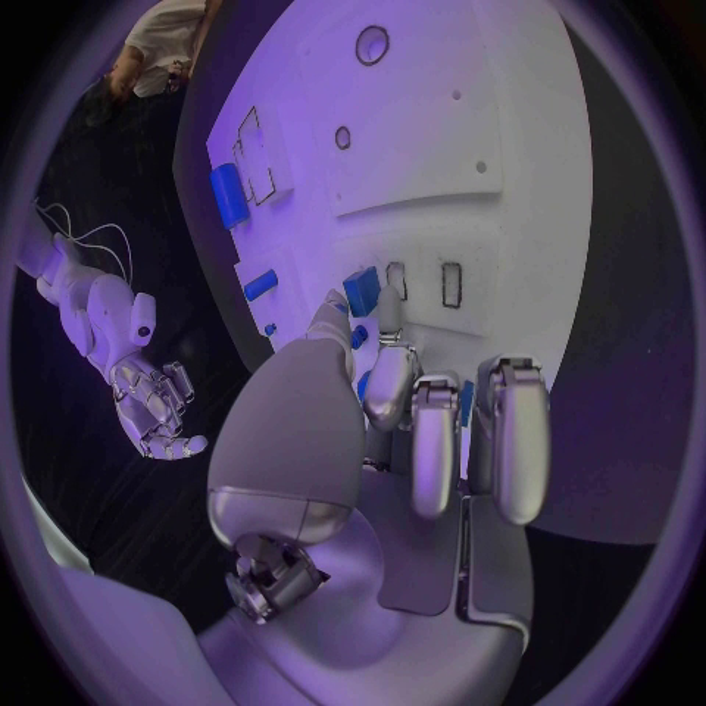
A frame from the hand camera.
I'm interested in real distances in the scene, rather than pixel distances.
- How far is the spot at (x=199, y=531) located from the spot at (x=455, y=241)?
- about 981 mm
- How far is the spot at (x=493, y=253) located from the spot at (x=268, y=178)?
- about 176 mm
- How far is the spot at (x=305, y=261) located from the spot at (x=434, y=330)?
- about 133 mm
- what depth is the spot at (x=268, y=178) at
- about 139 mm
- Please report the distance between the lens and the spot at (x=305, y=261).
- about 190 mm
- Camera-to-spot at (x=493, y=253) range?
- about 91 mm
